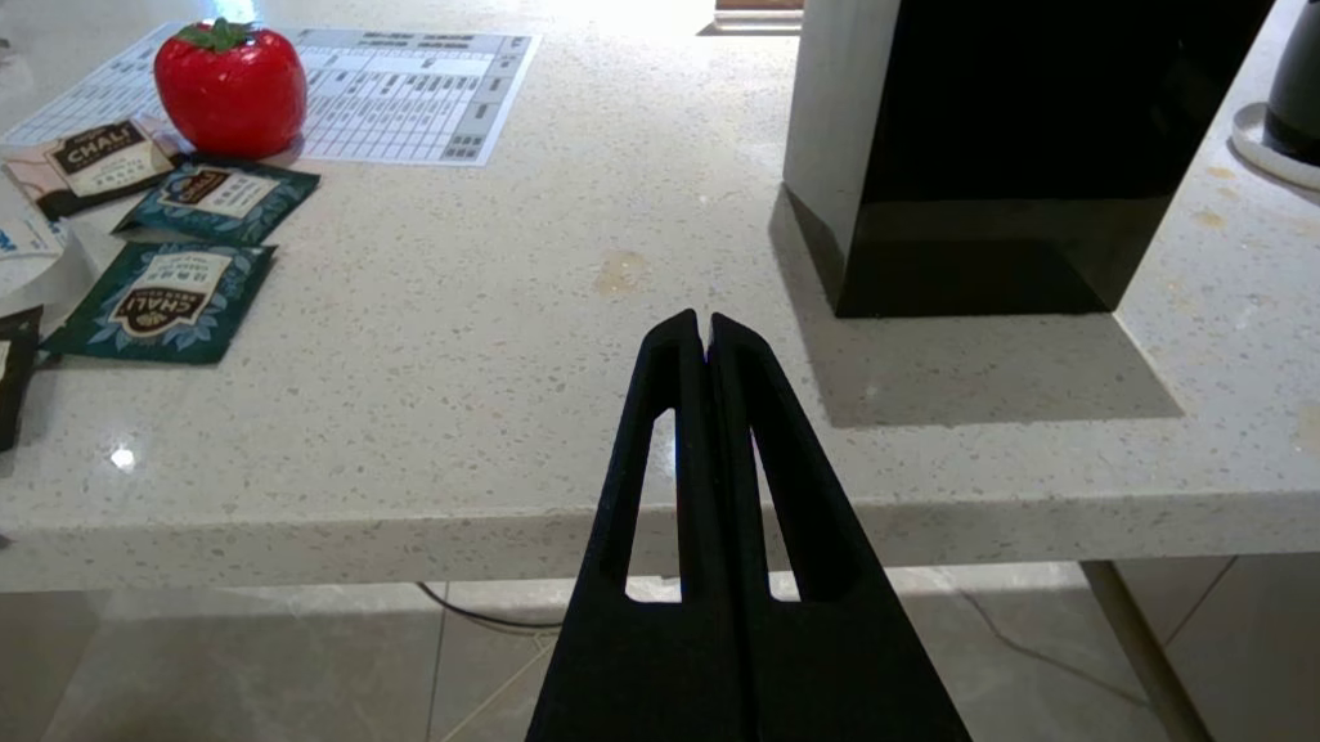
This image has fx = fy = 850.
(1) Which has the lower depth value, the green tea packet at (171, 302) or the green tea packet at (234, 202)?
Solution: The green tea packet at (171, 302).
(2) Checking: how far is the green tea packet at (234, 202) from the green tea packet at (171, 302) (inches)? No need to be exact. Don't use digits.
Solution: Three inches.
